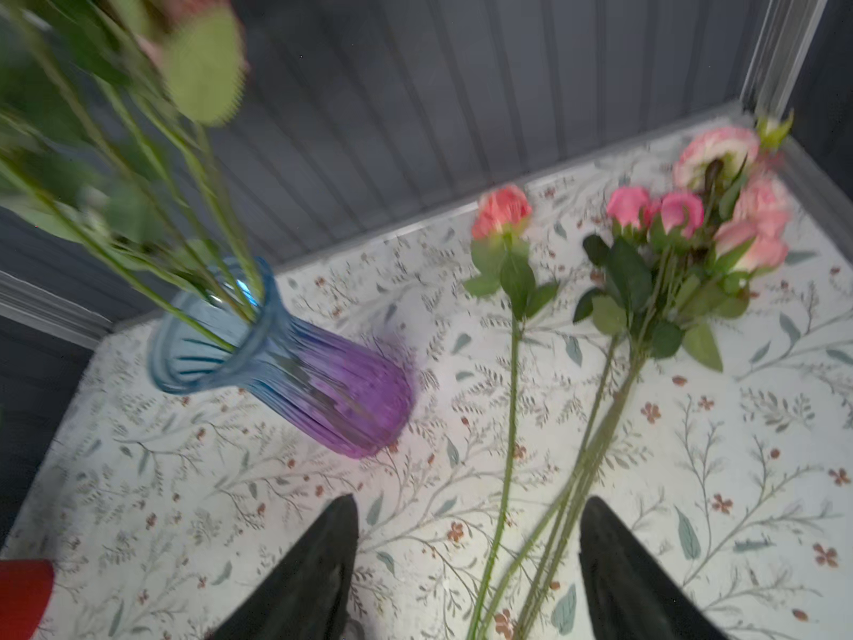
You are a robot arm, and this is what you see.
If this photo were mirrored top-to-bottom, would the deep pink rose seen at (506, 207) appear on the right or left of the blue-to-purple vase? Right
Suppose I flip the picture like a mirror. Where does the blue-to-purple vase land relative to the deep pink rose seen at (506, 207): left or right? Right
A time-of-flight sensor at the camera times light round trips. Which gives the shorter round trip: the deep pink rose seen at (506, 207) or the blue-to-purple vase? The blue-to-purple vase
